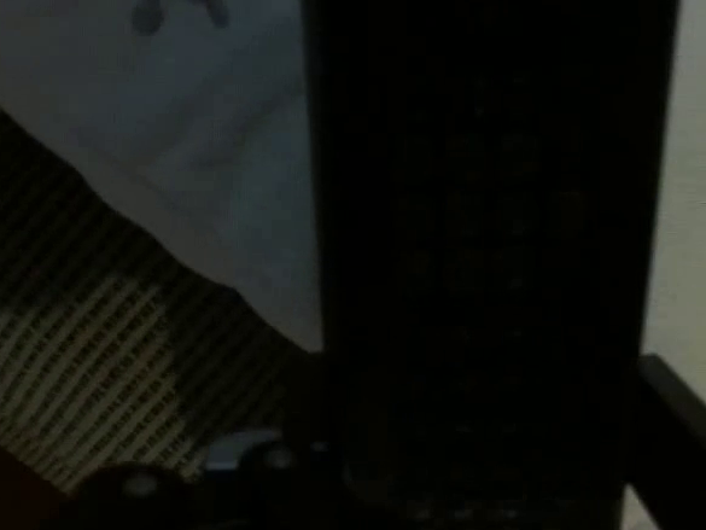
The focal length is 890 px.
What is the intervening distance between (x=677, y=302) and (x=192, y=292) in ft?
0.391

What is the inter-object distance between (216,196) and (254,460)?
6.6cm

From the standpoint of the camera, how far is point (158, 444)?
0.239 m

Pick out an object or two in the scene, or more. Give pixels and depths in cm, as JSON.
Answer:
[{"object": "remote", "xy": [492, 166], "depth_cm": 12.4}]

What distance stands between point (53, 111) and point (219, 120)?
0.112ft

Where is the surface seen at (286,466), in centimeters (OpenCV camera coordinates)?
(-0.9, 2.8, 12.0)

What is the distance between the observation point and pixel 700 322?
0.678 feet

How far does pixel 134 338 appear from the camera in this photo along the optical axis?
0.237 metres

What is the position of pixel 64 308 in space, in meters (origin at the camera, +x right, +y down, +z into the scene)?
(-0.078, 0.012, 0.236)

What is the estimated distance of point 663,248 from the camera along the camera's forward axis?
19.9 centimetres

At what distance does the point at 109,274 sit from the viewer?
234 mm

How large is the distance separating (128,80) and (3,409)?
12.5 centimetres

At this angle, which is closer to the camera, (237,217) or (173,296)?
(237,217)

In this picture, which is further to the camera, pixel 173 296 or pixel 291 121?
pixel 173 296

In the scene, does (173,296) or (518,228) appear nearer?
(518,228)

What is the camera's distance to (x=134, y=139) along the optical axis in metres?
0.173

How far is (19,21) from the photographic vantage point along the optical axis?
6.49 inches

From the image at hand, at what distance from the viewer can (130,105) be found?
0.171 meters
